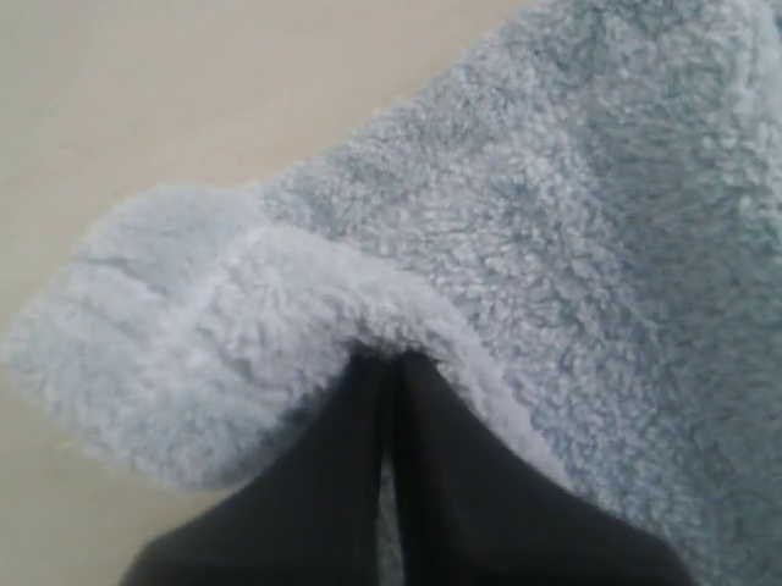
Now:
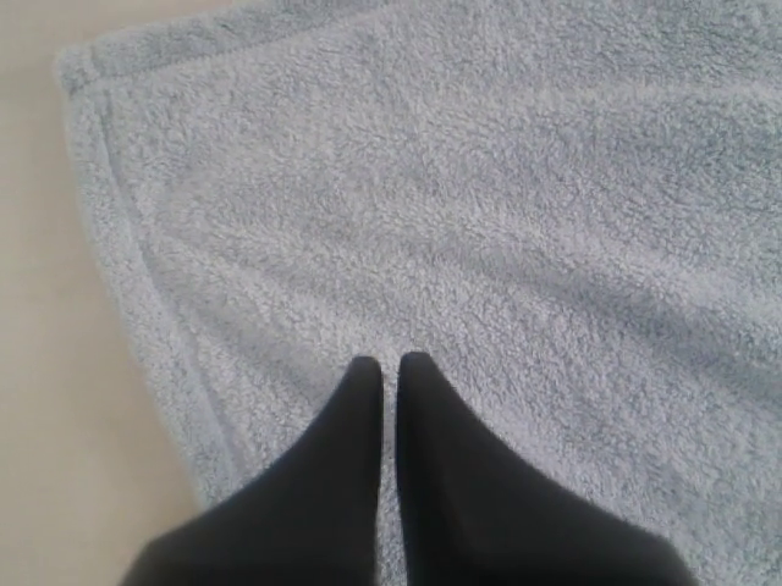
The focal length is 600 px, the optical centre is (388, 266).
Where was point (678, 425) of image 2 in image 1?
out of view
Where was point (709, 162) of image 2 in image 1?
out of view
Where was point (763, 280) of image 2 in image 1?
out of view
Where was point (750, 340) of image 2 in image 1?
out of view
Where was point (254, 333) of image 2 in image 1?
out of view
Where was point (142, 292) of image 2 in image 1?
out of view
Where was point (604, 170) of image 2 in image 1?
hidden
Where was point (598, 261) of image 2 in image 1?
out of view
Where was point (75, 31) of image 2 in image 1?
out of view
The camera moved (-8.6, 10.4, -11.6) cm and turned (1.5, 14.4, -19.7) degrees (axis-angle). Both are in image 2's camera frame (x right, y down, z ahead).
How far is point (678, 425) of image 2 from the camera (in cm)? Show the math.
Same point in image 1: out of view, so can't triangulate
Estimated depth: about 22.1 cm
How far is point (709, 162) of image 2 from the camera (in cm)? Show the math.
Same point in image 1: out of view, so can't triangulate
Estimated depth: about 23.0 cm
